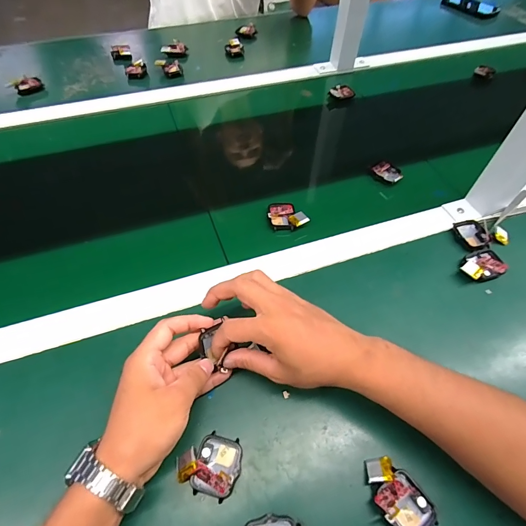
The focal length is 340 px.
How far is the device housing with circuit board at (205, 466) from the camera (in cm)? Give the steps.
Endpoints: (214, 431), (215, 498)
Physical size ≈ 5.8 cm
Apparent size = √((215 − 214)² + (498 − 431)²) = 67 px
Depth = focal length × physical size / apparent size = 340 × 5.8 / 67 = 29.4 cm
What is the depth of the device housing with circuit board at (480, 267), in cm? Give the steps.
Endpoints: (459, 266), (508, 266)
Physical size ≈ 6.2 cm
Apparent size = 508 − 459 = 49 px
Depth = focal length × physical size / apparent size = 340 × 6.2 / 49 = 43.0 cm
